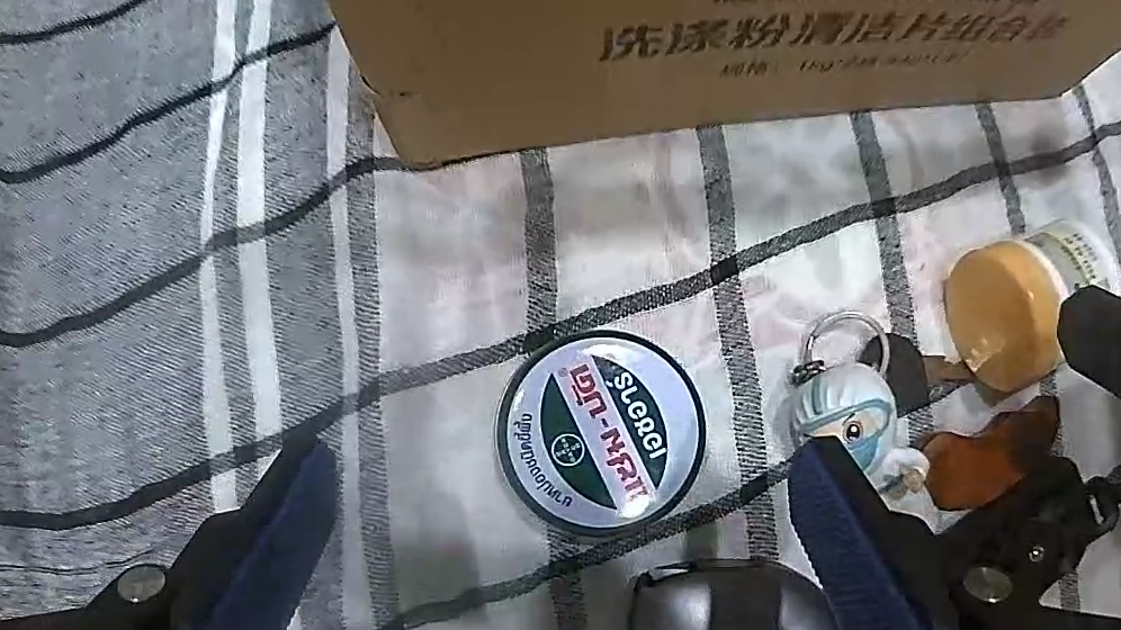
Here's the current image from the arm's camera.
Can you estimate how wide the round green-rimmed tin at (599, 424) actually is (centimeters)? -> 4.7 centimeters.
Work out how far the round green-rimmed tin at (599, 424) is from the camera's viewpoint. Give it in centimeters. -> 15.3 centimeters.
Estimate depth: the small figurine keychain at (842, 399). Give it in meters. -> 0.149 meters.
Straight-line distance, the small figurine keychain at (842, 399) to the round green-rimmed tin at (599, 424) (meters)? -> 0.057 meters.
